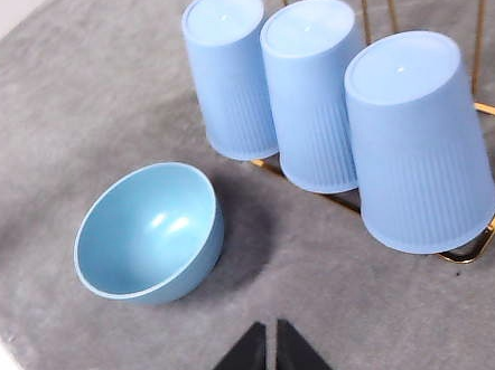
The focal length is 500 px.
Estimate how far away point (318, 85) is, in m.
0.292
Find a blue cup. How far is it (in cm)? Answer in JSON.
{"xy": [428, 188], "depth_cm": 26.8}
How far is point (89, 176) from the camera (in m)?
0.529
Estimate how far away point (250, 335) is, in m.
0.113
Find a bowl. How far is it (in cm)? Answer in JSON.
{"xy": [149, 240], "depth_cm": 42.8}
